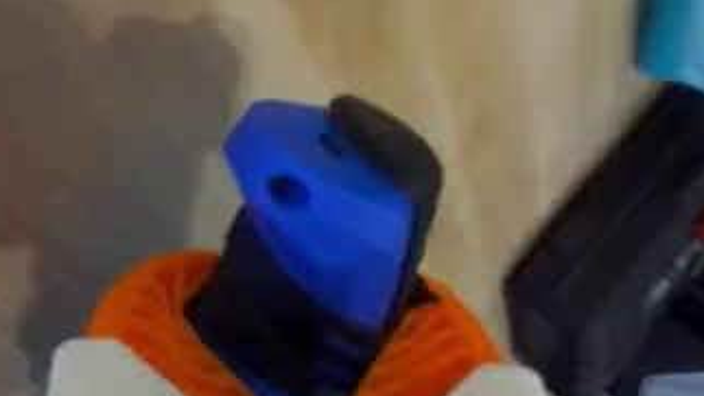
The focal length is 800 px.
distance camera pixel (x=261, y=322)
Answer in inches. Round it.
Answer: roughly 6 in
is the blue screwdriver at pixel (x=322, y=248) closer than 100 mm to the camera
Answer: no
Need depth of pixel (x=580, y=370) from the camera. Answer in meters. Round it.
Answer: roughly 0.49 m
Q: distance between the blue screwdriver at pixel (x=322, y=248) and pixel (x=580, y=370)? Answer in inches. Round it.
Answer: roughly 15 in
